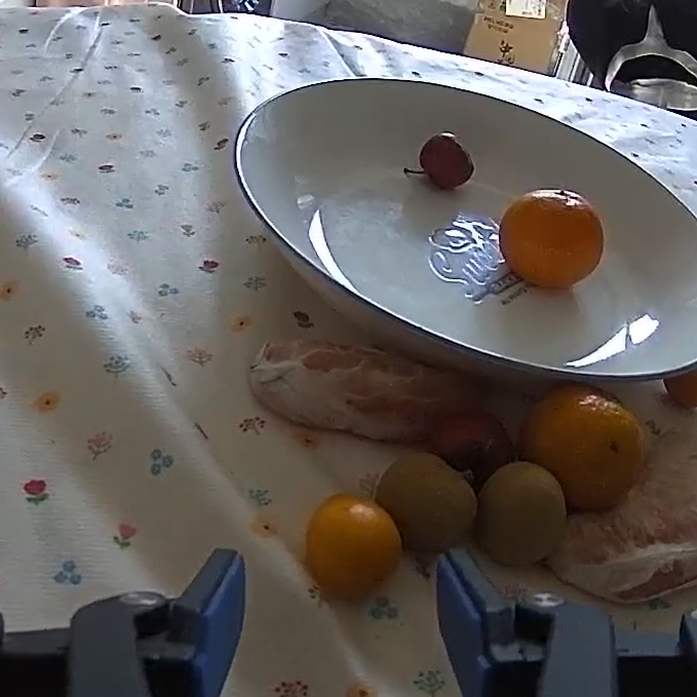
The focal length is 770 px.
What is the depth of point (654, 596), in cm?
20.4
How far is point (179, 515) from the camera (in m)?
0.195
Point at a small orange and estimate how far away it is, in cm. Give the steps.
Location: (549, 230)
Endpoints: (551, 190), (551, 288)
Size in the image = 288 - 190 = 98 px
Actual size: about 3.9 cm
Distance from the camera = focal length * actual size / size in the image = 770 * 3.9 / 98 = 30.6 cm
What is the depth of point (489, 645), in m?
0.099
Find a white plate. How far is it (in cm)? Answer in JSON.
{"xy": [401, 254], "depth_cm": 29.7}
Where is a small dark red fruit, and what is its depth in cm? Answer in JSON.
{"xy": [447, 165], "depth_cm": 33.2}
